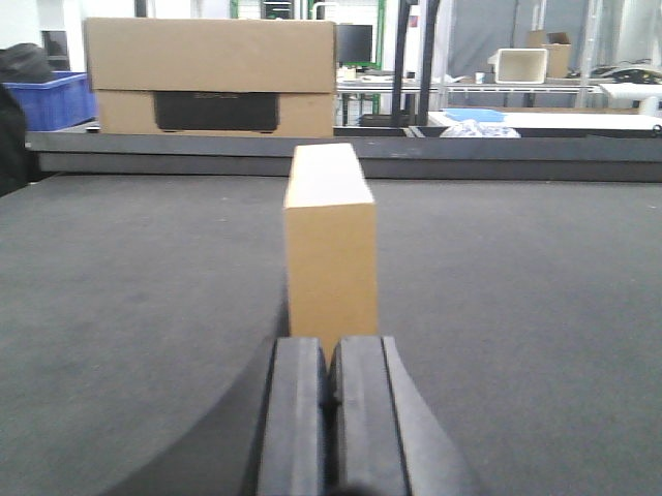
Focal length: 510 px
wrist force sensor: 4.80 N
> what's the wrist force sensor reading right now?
4.80 N
> Compared with the blue bin at (53, 98), is the spot at (591, 166) closer to the camera? (Y/N)
Y
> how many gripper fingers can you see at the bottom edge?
there are two gripper fingers.
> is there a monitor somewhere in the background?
yes, there's a dark monitor in the background.
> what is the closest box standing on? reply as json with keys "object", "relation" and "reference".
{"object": "tan box", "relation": "on", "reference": "dark grey surface"}
> Is the spot at (21, 335) less than 82 centimetres from the camera? (Y/N)
Y
> How far does the camera sit from the large cardboard box at (211, 79)? Roughly is fine. Say it as you would aloud.
Ninety-four centimetres
